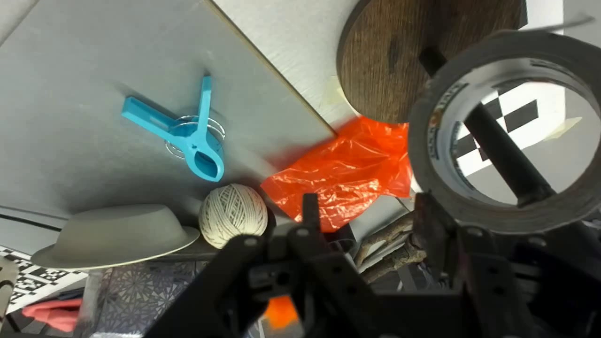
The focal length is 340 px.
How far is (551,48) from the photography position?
14.1cm

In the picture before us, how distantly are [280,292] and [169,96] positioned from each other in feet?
0.84

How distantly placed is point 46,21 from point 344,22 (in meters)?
0.23

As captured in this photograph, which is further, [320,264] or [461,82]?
[461,82]

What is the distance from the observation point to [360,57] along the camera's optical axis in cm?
31.4

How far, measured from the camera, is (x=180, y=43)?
0.28m

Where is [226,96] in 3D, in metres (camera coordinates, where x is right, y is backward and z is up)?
(-0.072, -0.330, 0.070)

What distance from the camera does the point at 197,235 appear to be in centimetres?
39.4

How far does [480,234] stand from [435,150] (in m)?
0.07

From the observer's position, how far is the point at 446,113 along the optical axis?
0.18 meters

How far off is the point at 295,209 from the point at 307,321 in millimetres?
340

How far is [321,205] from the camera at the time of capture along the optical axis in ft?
1.48

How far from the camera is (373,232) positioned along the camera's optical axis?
0.59 m

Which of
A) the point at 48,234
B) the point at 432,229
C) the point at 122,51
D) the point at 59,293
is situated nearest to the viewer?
the point at 432,229

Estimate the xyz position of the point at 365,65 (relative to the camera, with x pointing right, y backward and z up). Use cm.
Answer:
(5.9, -32.1, 9.7)

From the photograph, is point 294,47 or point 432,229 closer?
point 432,229

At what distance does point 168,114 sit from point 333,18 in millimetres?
178

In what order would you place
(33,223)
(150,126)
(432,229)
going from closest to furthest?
(432,229) → (150,126) → (33,223)

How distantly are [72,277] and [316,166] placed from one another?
431 mm

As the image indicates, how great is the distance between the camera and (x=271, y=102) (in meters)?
0.34

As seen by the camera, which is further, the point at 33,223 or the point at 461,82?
the point at 33,223

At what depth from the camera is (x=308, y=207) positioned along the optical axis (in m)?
0.15

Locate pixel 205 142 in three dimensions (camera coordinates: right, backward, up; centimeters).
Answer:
(-9.4, -33.6, 2.7)
